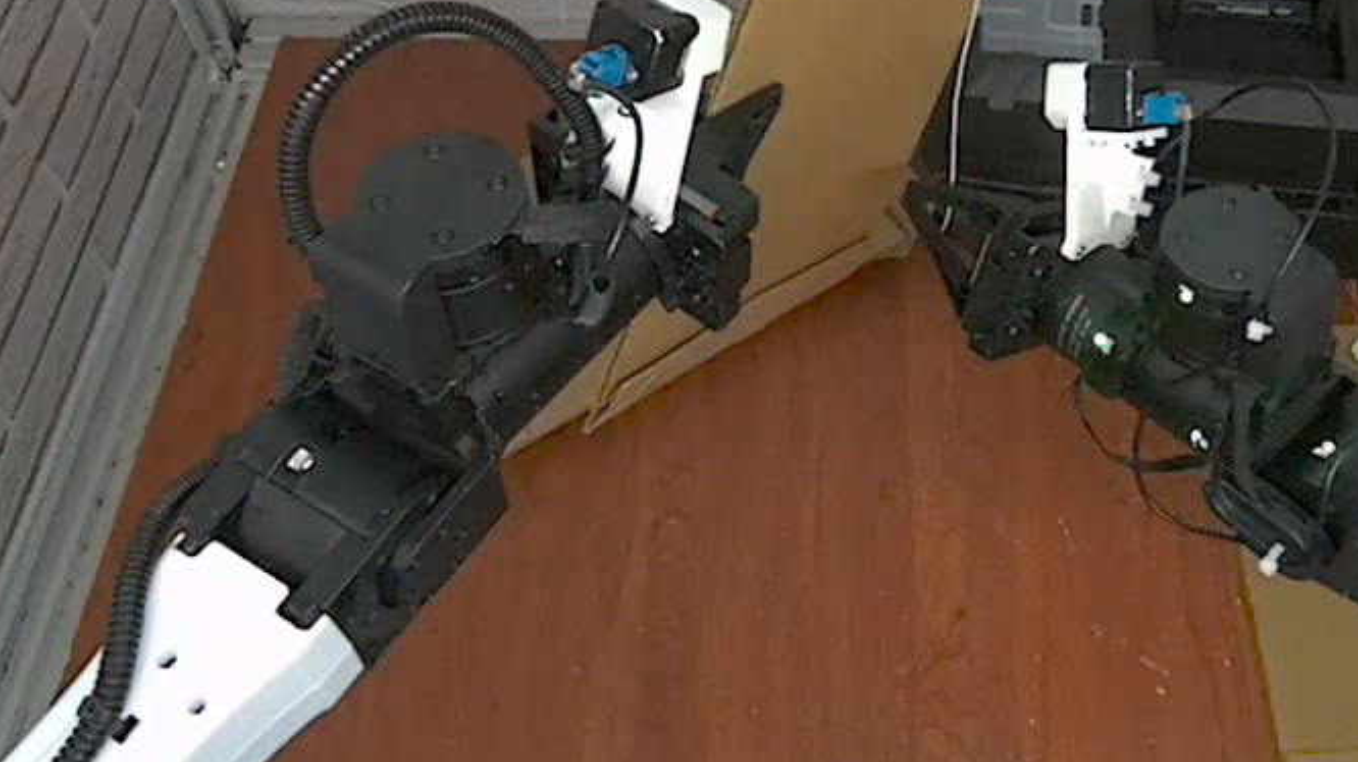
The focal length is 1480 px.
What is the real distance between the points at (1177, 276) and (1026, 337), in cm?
13.1
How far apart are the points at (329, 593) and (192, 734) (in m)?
0.05
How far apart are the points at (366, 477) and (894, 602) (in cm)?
49.4
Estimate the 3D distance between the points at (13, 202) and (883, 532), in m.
0.61
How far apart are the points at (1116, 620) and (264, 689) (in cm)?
59.0
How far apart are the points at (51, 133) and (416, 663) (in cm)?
45.5
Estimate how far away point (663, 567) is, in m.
0.94
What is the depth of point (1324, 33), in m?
1.00
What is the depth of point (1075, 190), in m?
0.68
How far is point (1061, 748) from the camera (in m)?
0.87
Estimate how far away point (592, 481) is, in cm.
98.3
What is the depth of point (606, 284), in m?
0.57
